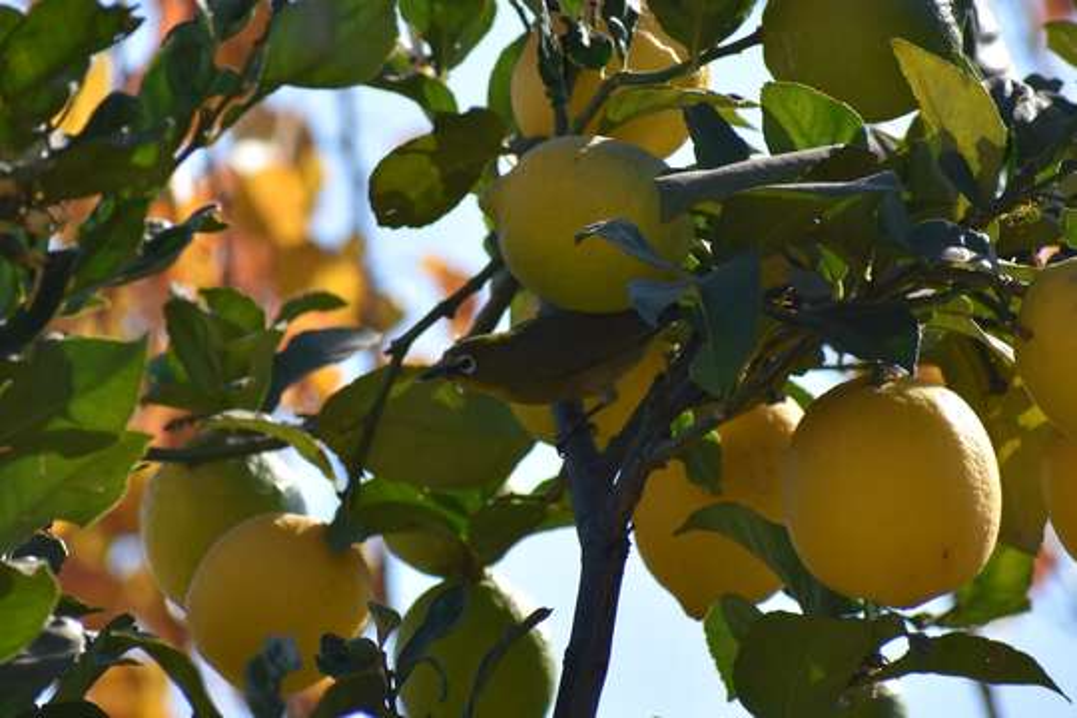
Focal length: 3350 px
What's the spatial distance between the thin twig located at (x=659, y=76) and the ripe lemon located at (x=892, y=491)? (in meters)
0.187 m.
For a 0.12 m opening, is the ripe lemon located at (x=892, y=491) narrow enough?
Yep.
Give the depth of the ripe lemon located at (x=892, y=491) relative to the camera. (in meters)
1.096 m.
How wide does the hand have to open to take the thin twig located at (x=659, y=76)? (in meters)
0.005 m.
